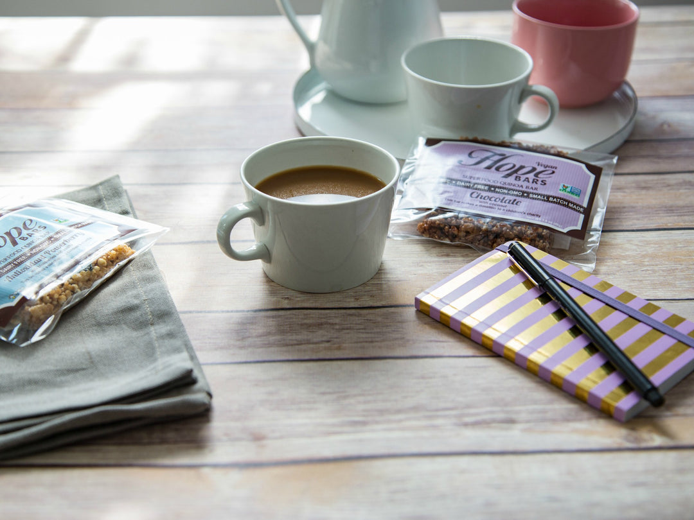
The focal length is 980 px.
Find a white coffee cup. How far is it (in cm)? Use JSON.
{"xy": [314, 225], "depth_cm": 56.7}
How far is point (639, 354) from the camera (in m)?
0.54
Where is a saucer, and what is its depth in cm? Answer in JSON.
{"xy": [401, 133], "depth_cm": 76.0}
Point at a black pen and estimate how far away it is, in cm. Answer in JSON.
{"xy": [586, 323], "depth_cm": 54.5}
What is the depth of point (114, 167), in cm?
73.5
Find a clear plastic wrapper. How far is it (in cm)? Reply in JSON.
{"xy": [504, 197], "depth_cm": 65.3}
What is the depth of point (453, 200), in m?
0.66
